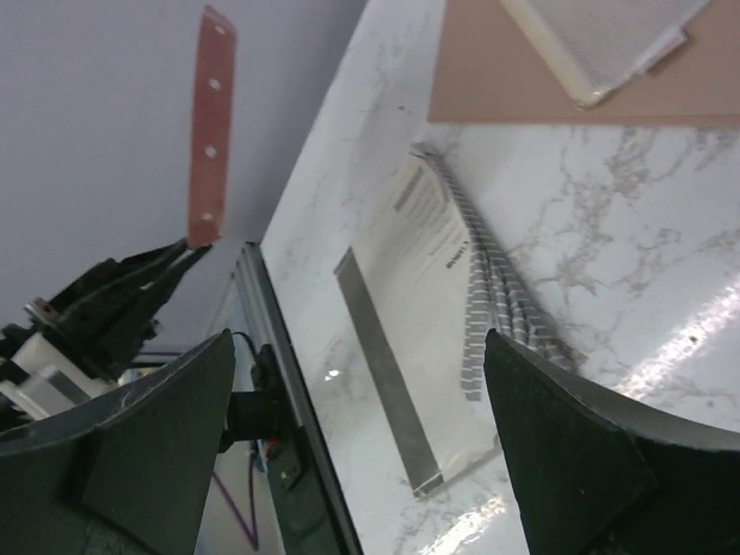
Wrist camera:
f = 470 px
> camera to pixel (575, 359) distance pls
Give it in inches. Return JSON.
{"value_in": 11.6}
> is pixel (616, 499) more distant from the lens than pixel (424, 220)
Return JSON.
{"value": false}
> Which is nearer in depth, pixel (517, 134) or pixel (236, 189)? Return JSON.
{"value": "pixel (517, 134)"}
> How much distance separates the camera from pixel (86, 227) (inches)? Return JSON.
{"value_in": 26.9}
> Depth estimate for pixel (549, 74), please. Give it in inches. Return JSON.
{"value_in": 12.9}
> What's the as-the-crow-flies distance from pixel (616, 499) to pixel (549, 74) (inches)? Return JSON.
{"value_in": 12.8}
